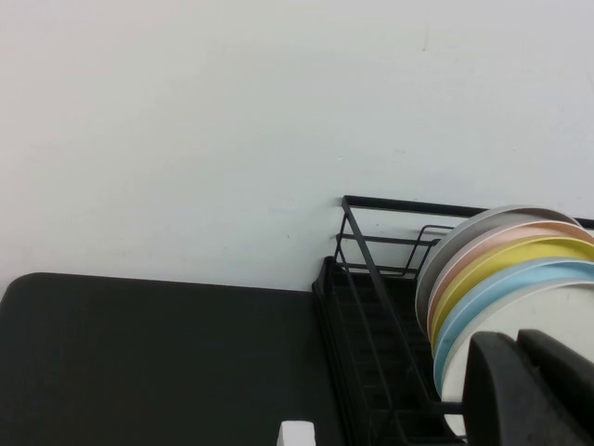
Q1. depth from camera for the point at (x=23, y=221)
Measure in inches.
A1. 24.6

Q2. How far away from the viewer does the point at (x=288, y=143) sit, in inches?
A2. 23.9

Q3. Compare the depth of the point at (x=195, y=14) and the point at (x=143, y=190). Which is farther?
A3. point at (x=143, y=190)

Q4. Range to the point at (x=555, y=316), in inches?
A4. 20.1

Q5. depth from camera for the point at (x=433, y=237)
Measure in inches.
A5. 27.9

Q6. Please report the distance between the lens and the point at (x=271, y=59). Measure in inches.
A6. 21.9

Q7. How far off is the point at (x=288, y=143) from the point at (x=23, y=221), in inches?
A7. 12.0

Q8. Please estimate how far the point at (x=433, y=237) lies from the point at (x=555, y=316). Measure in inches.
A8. 8.5

